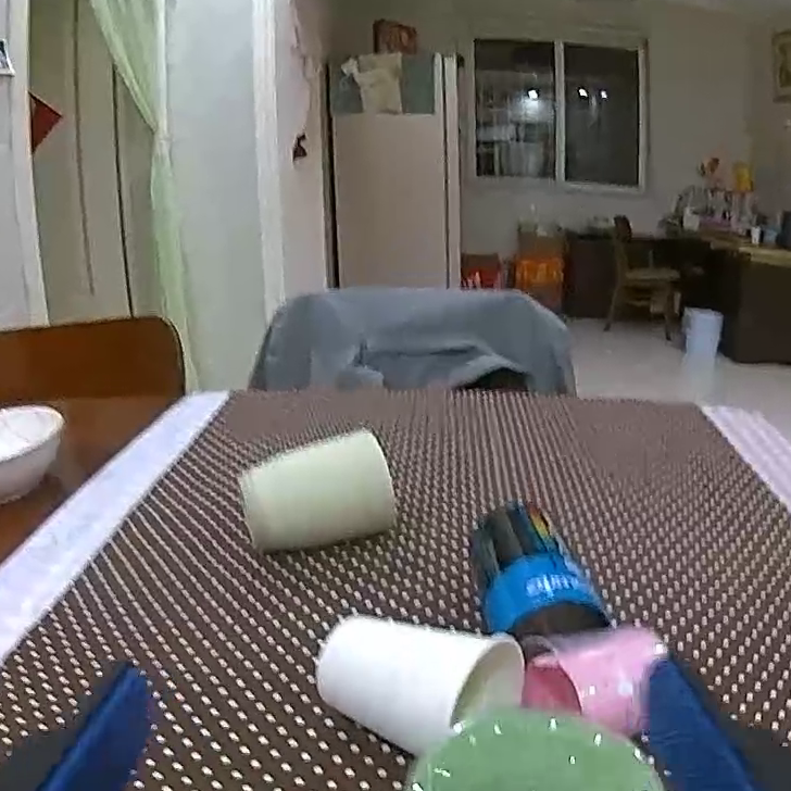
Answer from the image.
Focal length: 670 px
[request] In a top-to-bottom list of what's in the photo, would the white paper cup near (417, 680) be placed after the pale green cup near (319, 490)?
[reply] yes
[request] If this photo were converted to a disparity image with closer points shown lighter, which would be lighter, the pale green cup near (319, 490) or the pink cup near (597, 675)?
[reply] the pink cup
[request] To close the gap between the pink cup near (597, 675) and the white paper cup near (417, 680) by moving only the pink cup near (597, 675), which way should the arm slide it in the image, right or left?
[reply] left
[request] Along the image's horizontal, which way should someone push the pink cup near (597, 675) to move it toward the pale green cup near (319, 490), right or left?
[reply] left
